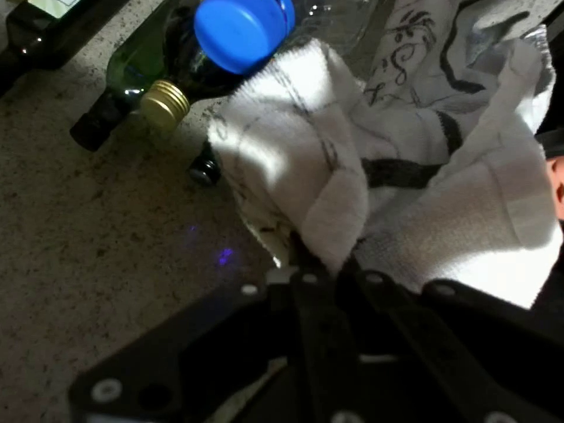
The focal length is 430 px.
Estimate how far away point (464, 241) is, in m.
0.160
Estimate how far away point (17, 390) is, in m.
0.365
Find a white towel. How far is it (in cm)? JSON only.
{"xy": [386, 165], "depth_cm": 17.9}
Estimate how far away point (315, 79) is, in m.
0.158
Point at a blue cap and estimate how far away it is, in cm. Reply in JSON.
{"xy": [242, 27], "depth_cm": 18.9}
